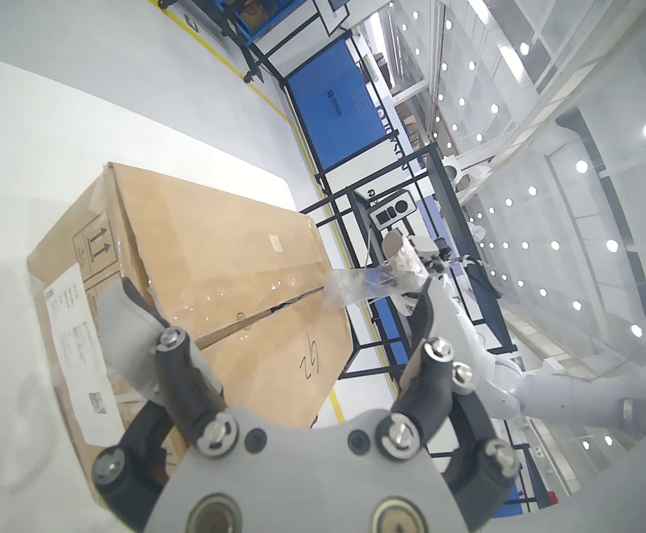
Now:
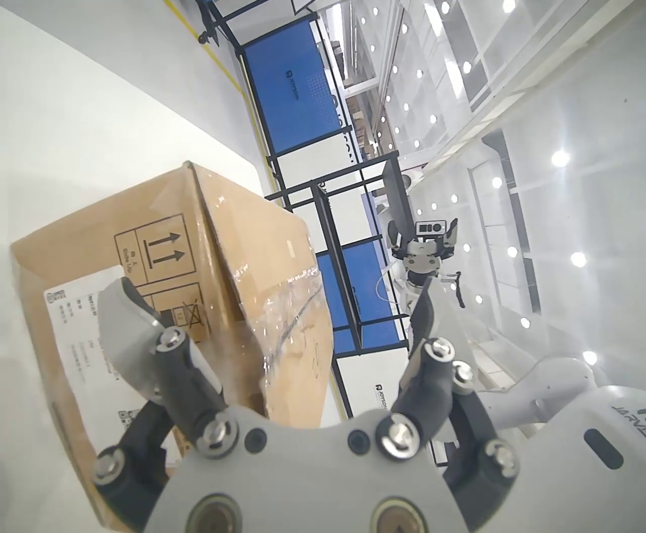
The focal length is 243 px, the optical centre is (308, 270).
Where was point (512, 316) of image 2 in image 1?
[620, 323]
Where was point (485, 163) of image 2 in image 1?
[565, 147]
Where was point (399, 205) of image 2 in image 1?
[447, 201]
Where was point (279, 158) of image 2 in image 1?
[327, 174]
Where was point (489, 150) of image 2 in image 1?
[566, 132]
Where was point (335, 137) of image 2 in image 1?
[382, 144]
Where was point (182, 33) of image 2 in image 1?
[228, 76]
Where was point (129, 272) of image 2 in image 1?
[82, 268]
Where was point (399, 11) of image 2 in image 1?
[441, 9]
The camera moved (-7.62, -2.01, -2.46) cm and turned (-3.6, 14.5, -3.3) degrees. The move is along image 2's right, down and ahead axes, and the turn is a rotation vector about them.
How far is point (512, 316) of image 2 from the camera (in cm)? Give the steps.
In image 1: (620, 323)
Lens distortion: too large to triangulate
Depth by eye ≈ 469.1 cm
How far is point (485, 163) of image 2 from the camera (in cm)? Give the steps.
In image 1: (565, 147)
Lens distortion: too large to triangulate
Depth by eye ≈ 444.2 cm
